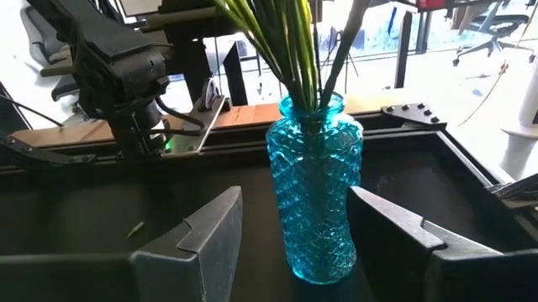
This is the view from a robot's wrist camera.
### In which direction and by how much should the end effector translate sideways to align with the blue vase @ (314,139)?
Best guess: 0.4 in to the right.

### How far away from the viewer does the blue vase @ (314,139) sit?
Depth: 5.7 in.

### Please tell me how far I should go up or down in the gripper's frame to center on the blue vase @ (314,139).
A correction of 0.4 in up.

